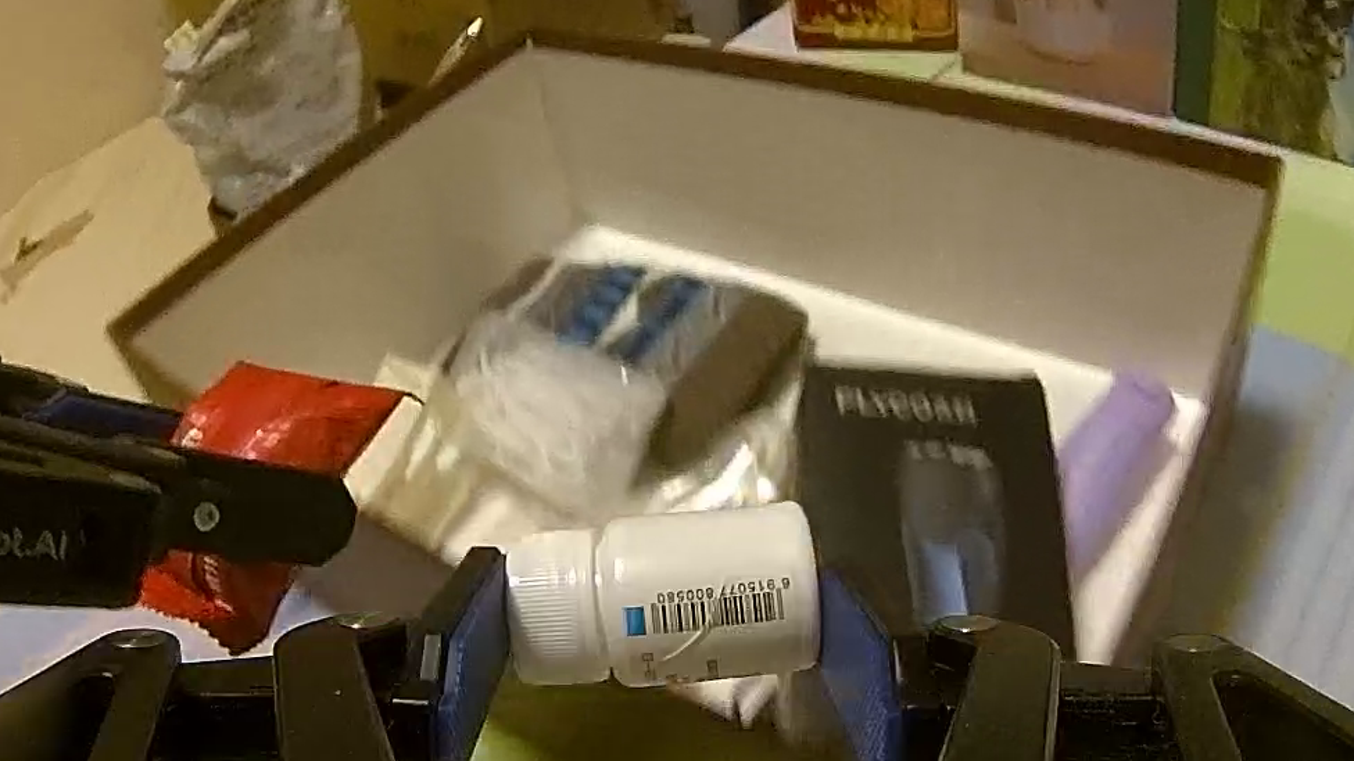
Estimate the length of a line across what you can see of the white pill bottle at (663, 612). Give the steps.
True span ≈ 2.3 cm
Opposite edges: (653, 515), (671, 684)
Apparent span = √((671 − 653)² + (684 − 515)²) = 170 px
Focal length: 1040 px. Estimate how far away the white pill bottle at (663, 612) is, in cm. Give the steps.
Depth = focal length × true span ÷ apparent span = 1040 × 2.3 ÷ 170 = 14.1 cm
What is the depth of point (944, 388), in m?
0.311
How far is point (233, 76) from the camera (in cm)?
104.8
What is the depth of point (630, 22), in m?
1.352
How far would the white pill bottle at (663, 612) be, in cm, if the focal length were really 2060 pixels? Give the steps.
Depth = focal length × true span ÷ apparent span = 2060 × 2.3 ÷ 170 = 27.9 cm
